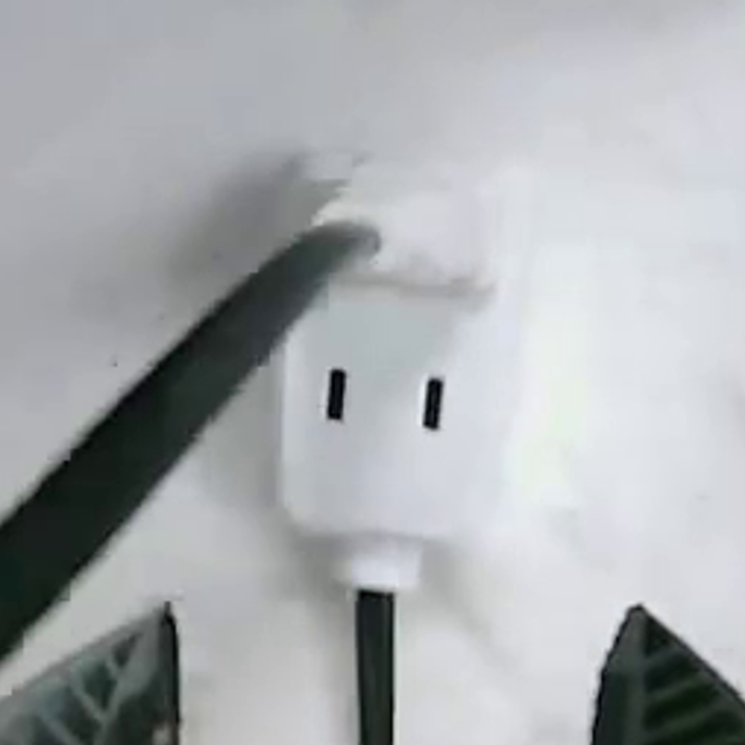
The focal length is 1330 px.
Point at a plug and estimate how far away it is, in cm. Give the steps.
Position in the image: (397, 382)
Opposite edges: (369, 589), (427, 167)
Size in pixels = sqrt((427 - 369)**2 + (589 - 167)**2) = 426 px
Real size ~ 5.4 cm
Depth = focal length * real size / size in pixels = 1330 * 5.4 / 426 = 16.9 cm
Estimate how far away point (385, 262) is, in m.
0.158
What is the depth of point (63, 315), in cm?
17.3
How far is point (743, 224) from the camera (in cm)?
16.0
